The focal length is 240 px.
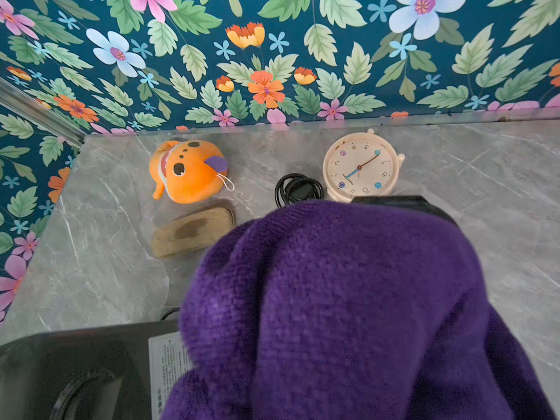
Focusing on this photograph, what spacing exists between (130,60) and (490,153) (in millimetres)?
664

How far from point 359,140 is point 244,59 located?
0.241 metres

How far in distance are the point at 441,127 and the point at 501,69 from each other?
4.26 inches

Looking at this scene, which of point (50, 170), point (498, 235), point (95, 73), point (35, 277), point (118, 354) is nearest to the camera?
point (118, 354)

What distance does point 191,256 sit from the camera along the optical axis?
46.7cm

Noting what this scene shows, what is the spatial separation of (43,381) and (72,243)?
51.4 cm

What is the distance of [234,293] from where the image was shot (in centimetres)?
6.2

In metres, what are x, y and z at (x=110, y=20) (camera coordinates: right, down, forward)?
(-0.272, -0.283, 0.378)

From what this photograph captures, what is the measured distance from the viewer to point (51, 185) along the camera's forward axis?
0.648 meters

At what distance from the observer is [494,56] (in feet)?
1.057

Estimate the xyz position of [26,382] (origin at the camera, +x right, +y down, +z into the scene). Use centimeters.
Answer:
(-16.6, 10.5, 16.1)

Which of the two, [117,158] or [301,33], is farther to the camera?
[117,158]

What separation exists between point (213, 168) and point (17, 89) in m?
0.559

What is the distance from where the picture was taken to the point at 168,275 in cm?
46.8

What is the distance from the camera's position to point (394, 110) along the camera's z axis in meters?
0.437

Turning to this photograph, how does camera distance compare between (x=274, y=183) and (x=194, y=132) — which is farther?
(x=194, y=132)

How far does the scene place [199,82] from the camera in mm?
463

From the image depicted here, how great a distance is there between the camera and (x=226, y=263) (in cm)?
6.7

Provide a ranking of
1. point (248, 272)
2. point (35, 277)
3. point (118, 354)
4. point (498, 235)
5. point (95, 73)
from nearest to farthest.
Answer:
point (248, 272)
point (118, 354)
point (498, 235)
point (95, 73)
point (35, 277)

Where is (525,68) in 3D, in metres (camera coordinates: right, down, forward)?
(0.358, -0.193, 0.328)

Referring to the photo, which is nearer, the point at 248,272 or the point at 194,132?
the point at 248,272

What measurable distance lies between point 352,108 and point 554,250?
365 millimetres

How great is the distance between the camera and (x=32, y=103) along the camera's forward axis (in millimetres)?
592
